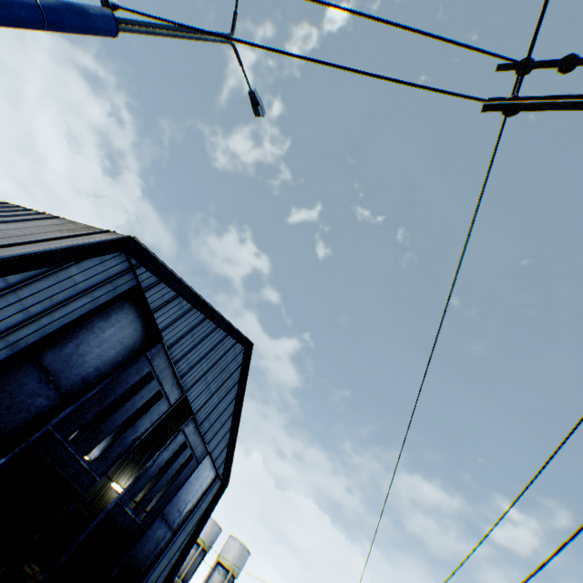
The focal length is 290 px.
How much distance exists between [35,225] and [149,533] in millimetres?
19270

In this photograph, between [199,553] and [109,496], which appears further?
[199,553]

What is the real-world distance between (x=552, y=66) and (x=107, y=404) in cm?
1688

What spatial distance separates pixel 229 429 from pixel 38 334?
666 inches

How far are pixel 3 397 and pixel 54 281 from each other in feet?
15.0

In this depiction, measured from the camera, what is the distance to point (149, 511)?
699 inches

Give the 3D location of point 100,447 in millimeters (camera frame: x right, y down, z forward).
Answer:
(-19211, 15726, 29344)

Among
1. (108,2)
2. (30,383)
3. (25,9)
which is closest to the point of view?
(25,9)

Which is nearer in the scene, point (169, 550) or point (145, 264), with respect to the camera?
point (145, 264)

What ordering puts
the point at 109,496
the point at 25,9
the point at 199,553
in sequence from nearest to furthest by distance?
the point at 25,9 < the point at 109,496 < the point at 199,553

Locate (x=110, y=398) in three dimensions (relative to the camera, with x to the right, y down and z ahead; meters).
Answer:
(-8.36, 4.95, 13.48)

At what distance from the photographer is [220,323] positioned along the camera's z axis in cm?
1934

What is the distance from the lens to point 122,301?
44.2 ft

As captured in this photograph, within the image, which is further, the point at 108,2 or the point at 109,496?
the point at 109,496

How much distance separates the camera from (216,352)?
19.7 m

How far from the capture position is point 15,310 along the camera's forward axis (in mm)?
9734

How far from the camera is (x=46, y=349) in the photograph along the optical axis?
1125cm

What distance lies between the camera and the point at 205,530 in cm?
4525

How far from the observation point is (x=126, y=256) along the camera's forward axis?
41.1 feet

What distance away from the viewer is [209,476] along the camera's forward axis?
75.3ft

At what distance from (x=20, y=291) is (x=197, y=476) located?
18156 millimetres

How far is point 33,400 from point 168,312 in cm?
617

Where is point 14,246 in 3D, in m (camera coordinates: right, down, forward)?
(-9.60, -1.56, 10.09)
